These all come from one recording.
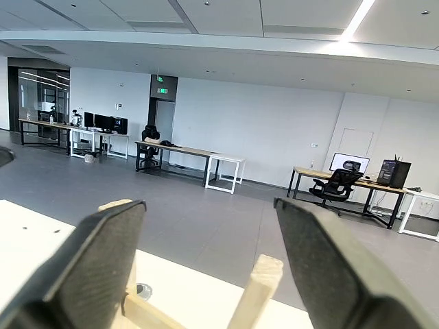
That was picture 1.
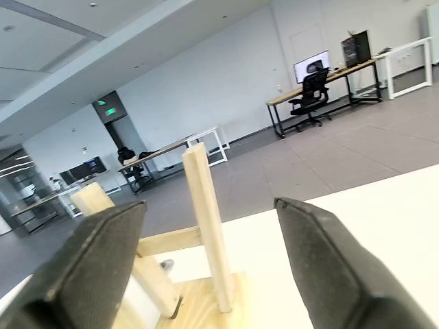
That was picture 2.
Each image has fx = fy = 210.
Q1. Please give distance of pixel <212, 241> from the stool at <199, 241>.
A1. 2.2 cm.

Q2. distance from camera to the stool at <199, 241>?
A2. 24.7 cm.

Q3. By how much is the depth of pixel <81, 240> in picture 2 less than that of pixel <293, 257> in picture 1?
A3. 2.1 cm.

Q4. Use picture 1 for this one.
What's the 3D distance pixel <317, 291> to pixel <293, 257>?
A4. 1.6 cm.

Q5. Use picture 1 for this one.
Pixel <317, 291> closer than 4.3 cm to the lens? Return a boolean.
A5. False

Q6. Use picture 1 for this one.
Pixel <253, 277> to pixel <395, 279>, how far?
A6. 12.7 cm.

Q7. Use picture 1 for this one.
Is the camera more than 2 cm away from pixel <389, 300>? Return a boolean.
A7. True

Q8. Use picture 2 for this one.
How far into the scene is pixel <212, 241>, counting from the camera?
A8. 23.3 cm.

